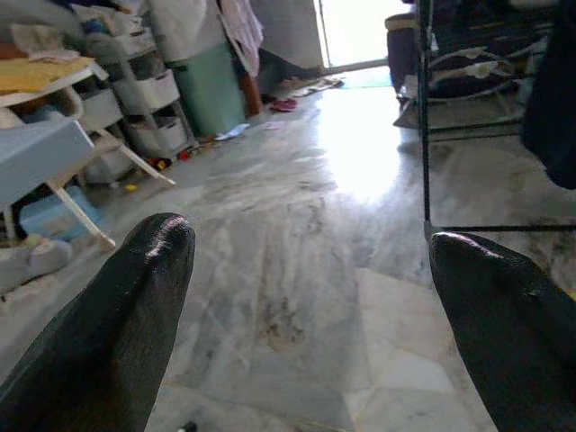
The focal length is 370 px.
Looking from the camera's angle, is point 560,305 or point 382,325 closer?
point 560,305

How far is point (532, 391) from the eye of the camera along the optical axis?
6.4 centimetres

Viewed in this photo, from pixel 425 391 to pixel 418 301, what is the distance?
260mm

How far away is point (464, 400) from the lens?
79.6 centimetres

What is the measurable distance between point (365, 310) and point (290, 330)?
225 millimetres

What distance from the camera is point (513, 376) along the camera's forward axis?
0.068m

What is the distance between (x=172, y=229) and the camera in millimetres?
86

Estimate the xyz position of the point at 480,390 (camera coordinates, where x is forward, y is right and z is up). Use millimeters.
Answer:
(80, 43, -39)

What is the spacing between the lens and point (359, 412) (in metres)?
0.817

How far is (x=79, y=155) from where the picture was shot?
49.1 centimetres

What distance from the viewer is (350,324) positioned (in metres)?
1.007

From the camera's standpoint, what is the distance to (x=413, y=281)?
1092mm

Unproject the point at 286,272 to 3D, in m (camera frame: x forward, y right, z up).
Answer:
(1.228, -0.010, -0.190)

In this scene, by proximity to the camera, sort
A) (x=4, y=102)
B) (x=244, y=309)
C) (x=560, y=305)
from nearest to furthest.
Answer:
(x=560, y=305) < (x=244, y=309) < (x=4, y=102)

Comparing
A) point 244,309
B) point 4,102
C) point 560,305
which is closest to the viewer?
point 560,305

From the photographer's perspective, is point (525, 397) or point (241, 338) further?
point (241, 338)

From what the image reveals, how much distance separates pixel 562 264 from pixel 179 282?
4.102ft

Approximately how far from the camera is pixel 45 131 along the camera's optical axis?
1.519 ft

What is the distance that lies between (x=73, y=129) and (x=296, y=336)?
760mm

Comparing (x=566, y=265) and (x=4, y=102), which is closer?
(x=566, y=265)

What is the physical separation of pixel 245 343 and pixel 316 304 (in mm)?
235

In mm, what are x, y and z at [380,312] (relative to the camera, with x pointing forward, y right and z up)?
(1019, 256, -273)

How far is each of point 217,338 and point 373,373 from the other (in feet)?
1.482
